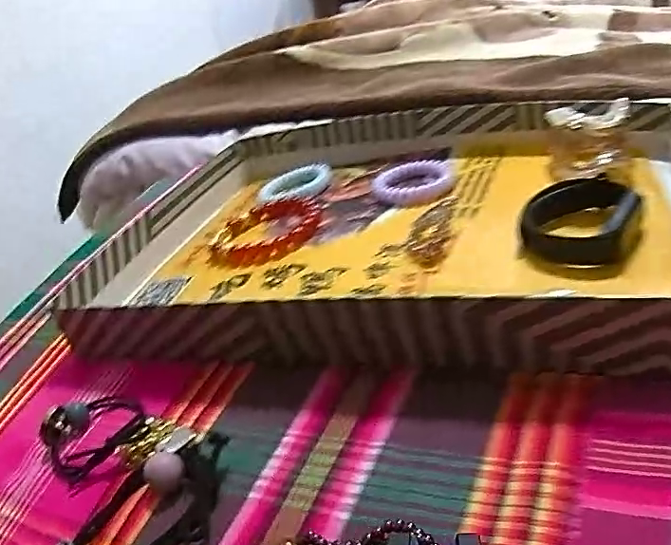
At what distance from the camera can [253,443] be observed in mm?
212

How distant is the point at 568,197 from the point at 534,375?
0.120m

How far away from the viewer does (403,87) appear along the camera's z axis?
77.0 centimetres

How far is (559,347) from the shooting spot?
18.7cm

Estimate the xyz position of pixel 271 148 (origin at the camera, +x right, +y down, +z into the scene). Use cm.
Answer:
(-5.2, -10.1, 46.6)

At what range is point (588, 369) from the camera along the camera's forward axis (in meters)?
0.189

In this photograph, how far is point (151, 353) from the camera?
11.17 inches

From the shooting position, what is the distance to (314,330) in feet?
0.746

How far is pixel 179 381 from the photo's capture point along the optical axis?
0.862ft

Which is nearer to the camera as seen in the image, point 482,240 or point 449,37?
point 482,240

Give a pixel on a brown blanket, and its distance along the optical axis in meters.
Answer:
[622, 44], 0.800 meters

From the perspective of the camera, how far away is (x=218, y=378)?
0.255 metres

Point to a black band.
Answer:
(581,221)

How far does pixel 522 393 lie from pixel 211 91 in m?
0.850

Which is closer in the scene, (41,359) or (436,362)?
(436,362)

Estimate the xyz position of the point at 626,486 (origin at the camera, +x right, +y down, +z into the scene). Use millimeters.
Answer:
(85, 61, 147)

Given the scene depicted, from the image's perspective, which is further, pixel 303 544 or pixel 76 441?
pixel 76 441

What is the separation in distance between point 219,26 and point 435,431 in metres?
2.183

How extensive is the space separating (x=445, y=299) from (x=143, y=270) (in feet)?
0.798

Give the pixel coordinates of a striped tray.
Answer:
(394,328)
